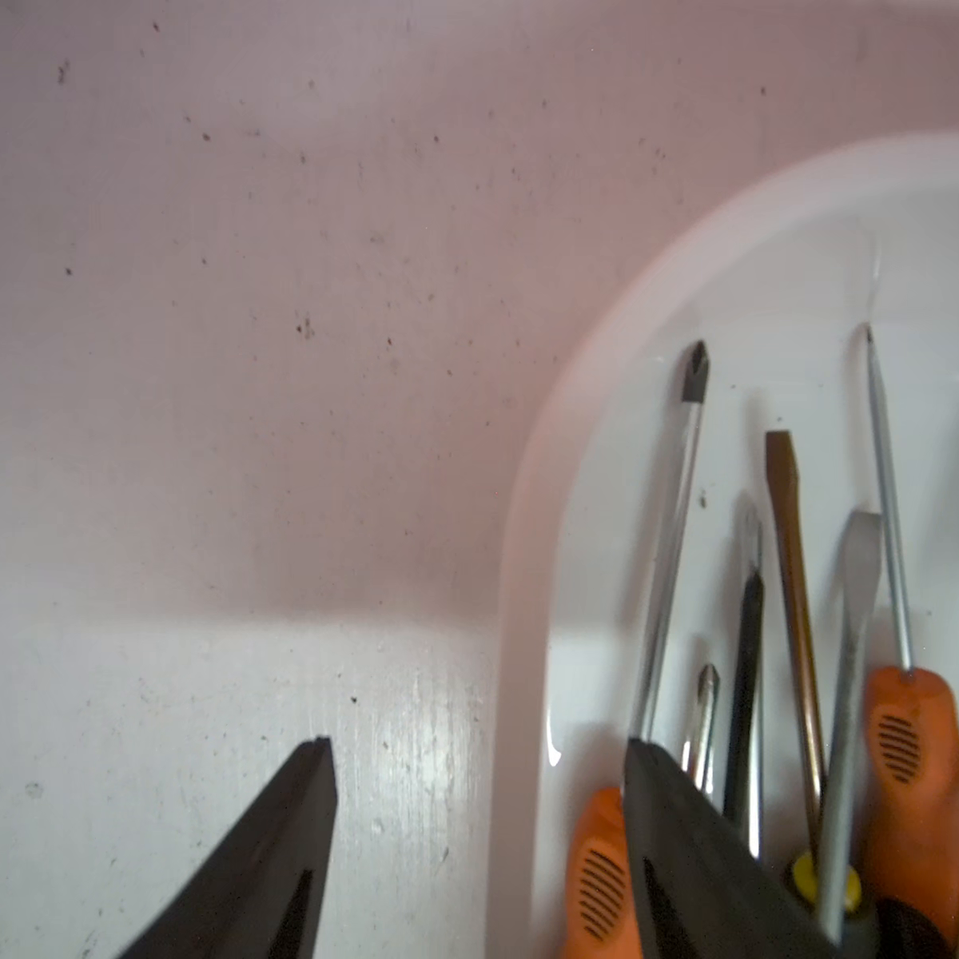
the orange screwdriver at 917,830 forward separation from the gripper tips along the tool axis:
1.1 centimeters.
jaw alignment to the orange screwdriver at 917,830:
9.9 centimeters to the right, 3.3 centimeters down.
